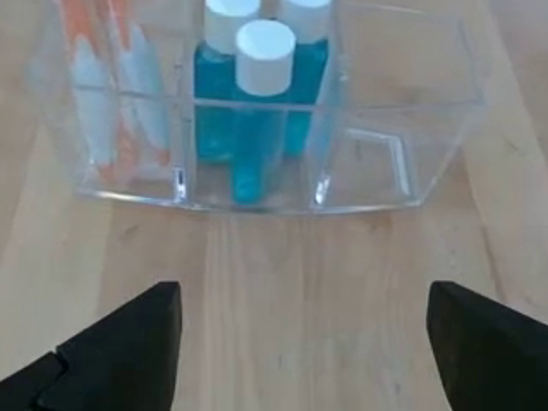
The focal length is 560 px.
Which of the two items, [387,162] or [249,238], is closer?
[249,238]

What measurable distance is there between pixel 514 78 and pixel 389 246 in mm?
156

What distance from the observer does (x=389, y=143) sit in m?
0.313

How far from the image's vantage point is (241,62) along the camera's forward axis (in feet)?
0.692

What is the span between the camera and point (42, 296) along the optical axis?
0.245m

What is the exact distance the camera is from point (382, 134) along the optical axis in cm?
31.6

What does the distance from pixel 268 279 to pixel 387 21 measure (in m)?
0.206

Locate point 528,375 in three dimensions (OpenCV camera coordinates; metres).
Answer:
(0.034, 0.023, 0.075)

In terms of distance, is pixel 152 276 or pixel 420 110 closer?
pixel 152 276

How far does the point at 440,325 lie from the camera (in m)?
0.103

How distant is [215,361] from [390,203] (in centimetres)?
12.1

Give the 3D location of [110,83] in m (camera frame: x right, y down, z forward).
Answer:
(-0.073, -0.054, 0.244)

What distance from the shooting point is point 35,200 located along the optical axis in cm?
27.1

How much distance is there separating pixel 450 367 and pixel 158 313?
0.051 m

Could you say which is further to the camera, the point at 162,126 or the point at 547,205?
the point at 547,205

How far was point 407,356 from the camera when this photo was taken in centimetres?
24.8

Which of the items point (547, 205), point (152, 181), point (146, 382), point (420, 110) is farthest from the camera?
point (420, 110)

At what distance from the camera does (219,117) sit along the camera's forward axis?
0.237 m

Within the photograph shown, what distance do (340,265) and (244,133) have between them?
3.22 inches

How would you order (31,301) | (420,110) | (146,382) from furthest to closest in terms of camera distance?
(420,110), (31,301), (146,382)

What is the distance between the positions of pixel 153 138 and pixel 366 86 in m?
0.144

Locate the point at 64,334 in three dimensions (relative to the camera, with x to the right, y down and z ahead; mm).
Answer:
(-91, 56, 237)

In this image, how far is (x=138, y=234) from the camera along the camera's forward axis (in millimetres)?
267
